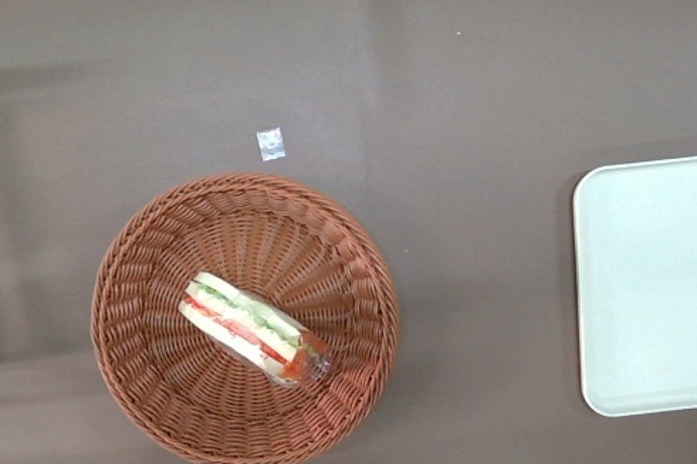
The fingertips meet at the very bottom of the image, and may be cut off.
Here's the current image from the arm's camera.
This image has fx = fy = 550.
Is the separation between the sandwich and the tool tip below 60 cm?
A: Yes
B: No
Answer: A
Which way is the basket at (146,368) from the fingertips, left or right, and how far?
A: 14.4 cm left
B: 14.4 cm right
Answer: A
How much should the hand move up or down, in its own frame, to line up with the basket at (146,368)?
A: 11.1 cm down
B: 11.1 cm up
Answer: A
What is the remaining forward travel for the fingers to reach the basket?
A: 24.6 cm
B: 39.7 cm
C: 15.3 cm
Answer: B
